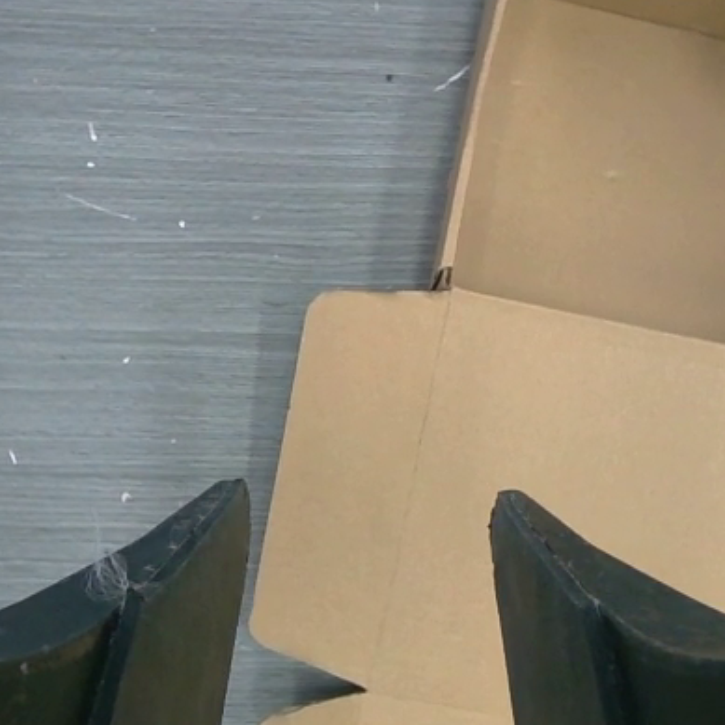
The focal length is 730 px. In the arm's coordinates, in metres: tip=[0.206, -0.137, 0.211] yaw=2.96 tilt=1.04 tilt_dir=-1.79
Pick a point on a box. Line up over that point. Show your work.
Box: pixel (697, 300)
Where the gripper would land: (338, 512)
Error right in the image ≈ 0.181 m
Error up in the image ≈ 0.109 m
Image right, in the arm's axes = (cos(yaw), sin(yaw)) = (cos(2.96), sin(2.96)) = (-0.984, 0.181)
Image up, in the arm's axes = (-sin(yaw), cos(yaw)) = (-0.181, -0.984)
Move = error right × image right + error up × image up = 0.181 × (-0.984, 0.181) + 0.109 × (-0.181, -0.984) = (-0.198, -0.074) m
New position = tip + move = (0.206, -0.137) + (-0.198, -0.074) = (0.008, -0.211) m
Length of the move = √((-0.198)² + (-0.074)²) = 0.211 m
Lined up before the move (within 0.02 m)? 0.211 ≥ 0.02, so no
